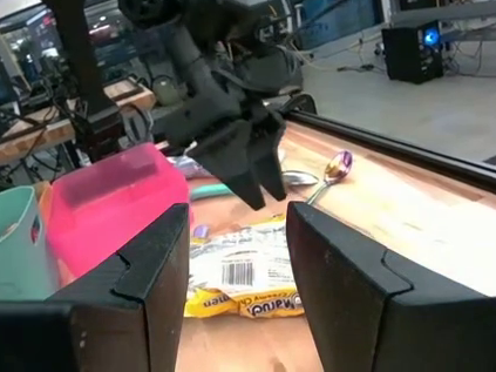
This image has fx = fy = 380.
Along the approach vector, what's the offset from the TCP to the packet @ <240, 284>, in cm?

16.8 cm forward.

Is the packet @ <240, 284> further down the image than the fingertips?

Yes.

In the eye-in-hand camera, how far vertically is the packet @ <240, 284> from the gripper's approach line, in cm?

I'd say 15.6 cm down.

